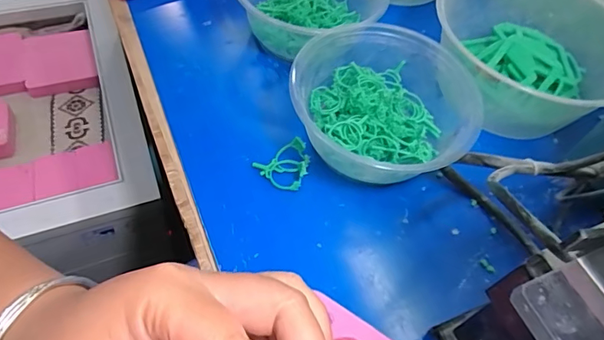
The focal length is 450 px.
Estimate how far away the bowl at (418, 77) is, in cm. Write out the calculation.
Edge pixels: (292, 103), (483, 105)
True span ≈ 14.7 cm
Span in pixels = sqrt((483 - 292)^2 + (105 - 103)^2) = 191 px
Distance = focal length * true span / span in pixels = 450 * 14.7 / 191 = 34.6 cm
